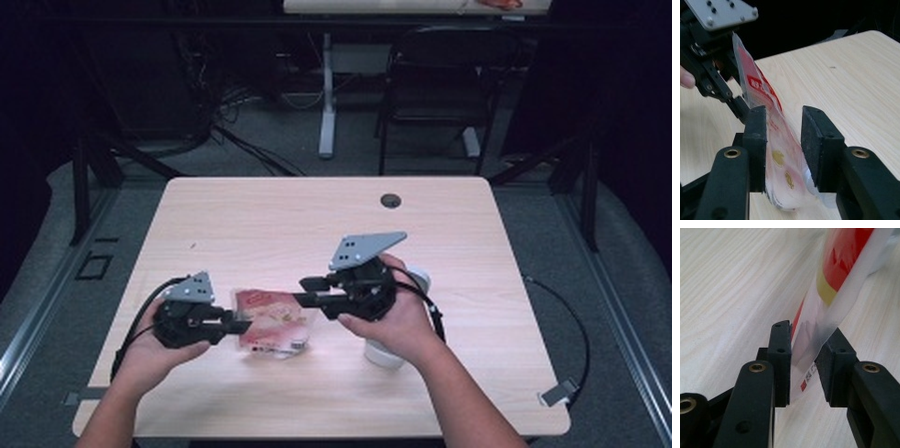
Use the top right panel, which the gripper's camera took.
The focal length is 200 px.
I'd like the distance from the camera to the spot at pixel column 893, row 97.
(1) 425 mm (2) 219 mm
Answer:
(1) 425 mm
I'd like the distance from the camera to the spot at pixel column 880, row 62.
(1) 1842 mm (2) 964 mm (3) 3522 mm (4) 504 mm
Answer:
(4) 504 mm
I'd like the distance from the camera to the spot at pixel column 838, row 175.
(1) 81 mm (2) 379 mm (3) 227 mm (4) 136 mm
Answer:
(1) 81 mm
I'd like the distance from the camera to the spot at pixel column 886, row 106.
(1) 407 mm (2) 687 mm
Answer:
(1) 407 mm
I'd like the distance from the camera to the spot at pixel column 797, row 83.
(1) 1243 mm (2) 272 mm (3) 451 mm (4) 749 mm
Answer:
(3) 451 mm
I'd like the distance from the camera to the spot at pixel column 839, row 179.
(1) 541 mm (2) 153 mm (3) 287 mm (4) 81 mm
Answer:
(4) 81 mm
